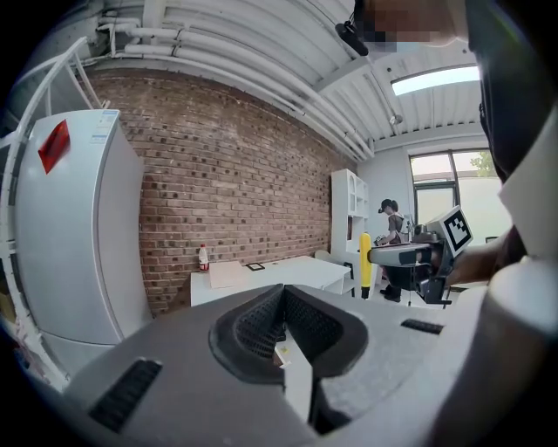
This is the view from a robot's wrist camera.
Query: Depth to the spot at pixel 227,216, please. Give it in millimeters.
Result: Roughly 1094 millimeters from the viewpoint.
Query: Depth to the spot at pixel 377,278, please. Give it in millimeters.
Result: The camera is 2176 millimeters from the spot at pixel 377,278.
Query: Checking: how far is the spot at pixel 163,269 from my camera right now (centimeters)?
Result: That's 75.9 centimeters.
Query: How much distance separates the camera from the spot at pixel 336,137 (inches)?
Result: Depth: 80.4 inches.
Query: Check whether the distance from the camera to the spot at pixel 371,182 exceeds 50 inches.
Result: yep
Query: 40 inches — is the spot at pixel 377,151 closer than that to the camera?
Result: nope
